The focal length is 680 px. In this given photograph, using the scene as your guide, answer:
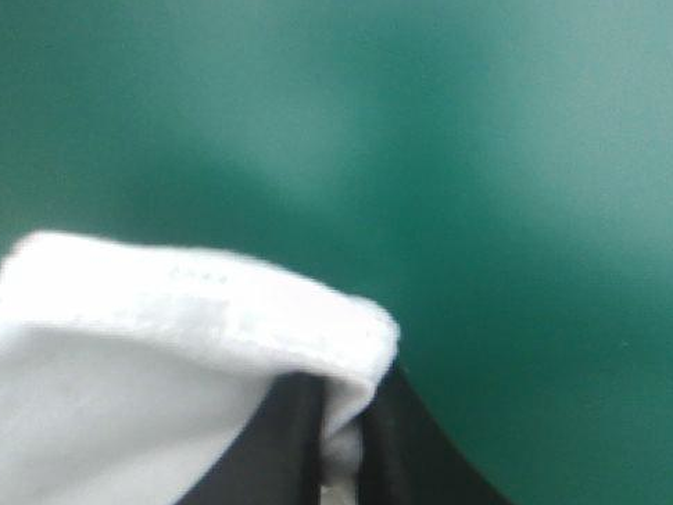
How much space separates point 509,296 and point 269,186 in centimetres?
4.4

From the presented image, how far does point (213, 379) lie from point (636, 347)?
73mm

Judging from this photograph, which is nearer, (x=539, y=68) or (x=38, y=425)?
(x=539, y=68)

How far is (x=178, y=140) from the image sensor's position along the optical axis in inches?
4.32

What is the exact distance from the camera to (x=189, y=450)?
5.31 inches

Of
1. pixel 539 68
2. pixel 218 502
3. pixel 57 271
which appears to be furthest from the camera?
pixel 57 271

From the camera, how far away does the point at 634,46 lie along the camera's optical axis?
3.85 inches

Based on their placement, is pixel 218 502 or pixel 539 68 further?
pixel 539 68

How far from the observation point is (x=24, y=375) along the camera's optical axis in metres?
0.127

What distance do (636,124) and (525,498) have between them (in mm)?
69

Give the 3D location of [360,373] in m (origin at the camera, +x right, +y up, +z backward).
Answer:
(0.004, -0.020, -0.116)

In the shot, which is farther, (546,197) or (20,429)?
(20,429)

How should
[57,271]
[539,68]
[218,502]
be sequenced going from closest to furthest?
[218,502] < [539,68] < [57,271]

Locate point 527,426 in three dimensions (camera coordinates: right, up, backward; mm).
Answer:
(34, -31, -122)

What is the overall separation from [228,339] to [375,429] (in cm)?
3.2

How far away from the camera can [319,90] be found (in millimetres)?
104

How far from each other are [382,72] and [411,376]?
0.053m

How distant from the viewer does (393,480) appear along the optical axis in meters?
0.087

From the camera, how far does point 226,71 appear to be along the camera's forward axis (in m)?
0.105

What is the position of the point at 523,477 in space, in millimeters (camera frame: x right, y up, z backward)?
(34, -40, -125)

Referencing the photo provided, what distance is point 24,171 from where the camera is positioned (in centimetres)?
11.6

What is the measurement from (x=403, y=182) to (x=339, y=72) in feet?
0.065

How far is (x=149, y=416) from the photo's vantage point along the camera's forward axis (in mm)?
131
